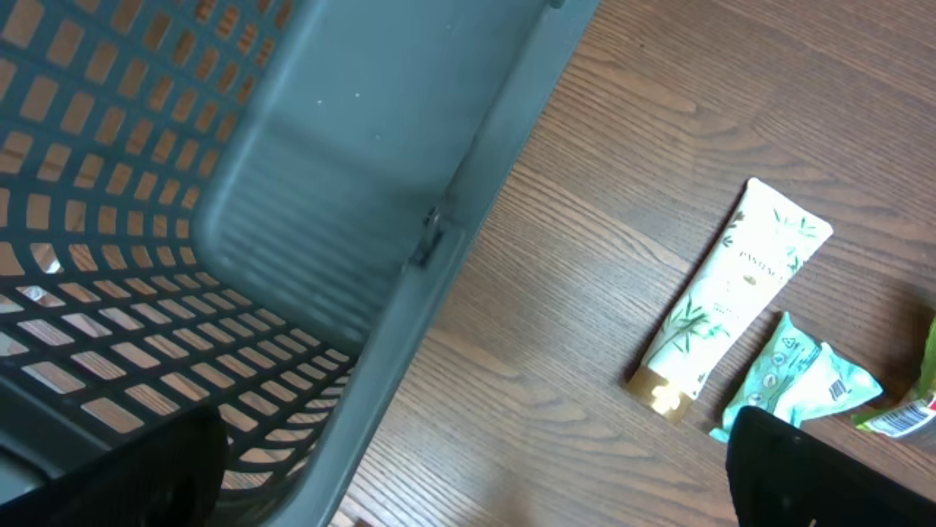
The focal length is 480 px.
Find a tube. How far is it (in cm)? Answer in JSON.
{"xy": [775, 234], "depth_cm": 39.0}
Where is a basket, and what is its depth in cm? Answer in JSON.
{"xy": [255, 167], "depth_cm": 46.3}
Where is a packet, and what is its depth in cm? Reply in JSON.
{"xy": [805, 382], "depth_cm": 36.6}
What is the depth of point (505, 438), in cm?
43.0
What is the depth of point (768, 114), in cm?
41.1
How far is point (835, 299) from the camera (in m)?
0.400
